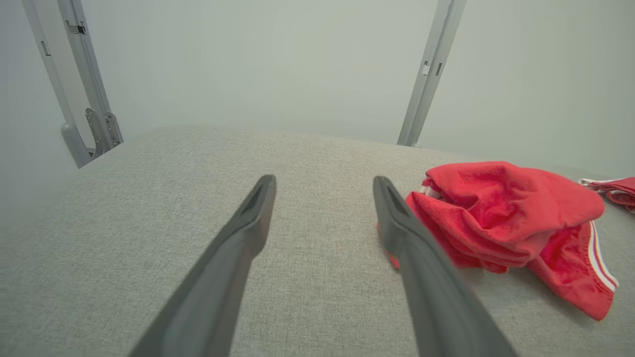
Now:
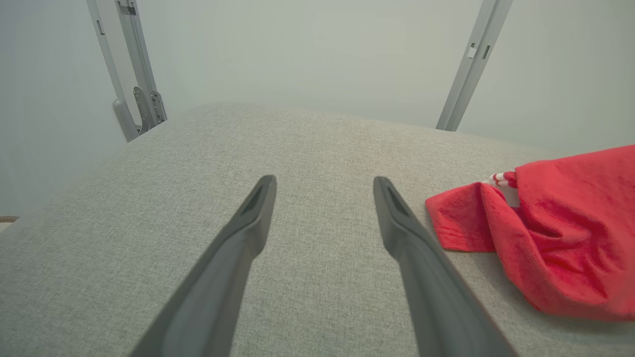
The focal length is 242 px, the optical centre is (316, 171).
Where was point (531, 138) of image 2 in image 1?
[485, 147]
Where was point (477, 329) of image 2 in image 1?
on the gripper
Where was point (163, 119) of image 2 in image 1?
[119, 141]
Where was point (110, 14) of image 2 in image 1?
[57, 34]
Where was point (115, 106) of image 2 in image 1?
[63, 130]
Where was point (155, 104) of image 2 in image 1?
[109, 126]
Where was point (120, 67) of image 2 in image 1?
[69, 88]
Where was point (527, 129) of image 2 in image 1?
[481, 139]
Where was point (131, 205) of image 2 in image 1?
[62, 248]
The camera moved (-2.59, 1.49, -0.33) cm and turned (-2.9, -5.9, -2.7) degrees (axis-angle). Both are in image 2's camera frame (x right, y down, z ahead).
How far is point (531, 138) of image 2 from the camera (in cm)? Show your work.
In image 1: (485, 147)
Lens distortion: too large to triangulate
Estimated depth: about 74.2 cm
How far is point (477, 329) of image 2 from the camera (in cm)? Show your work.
In image 1: it moves with the camera, so can't triangulate
Estimated depth: about 5.2 cm
